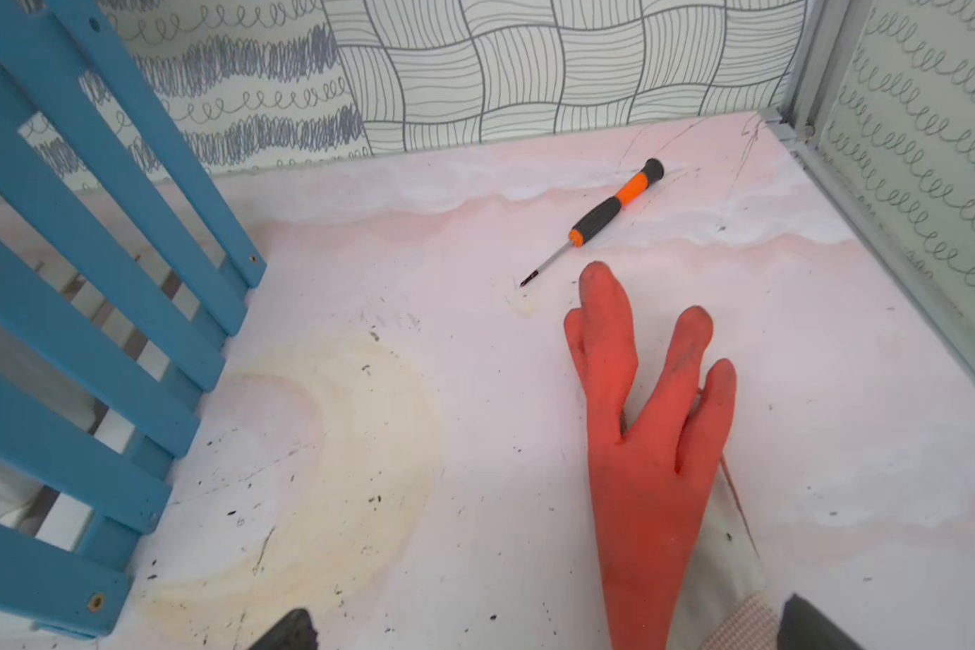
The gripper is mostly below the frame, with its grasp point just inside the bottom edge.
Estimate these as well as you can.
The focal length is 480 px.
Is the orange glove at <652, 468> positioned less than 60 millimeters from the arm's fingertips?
No

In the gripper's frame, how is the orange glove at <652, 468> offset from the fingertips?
44 millimeters right, 33 millimeters down, 91 millimeters forward

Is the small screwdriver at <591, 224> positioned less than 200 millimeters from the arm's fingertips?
No

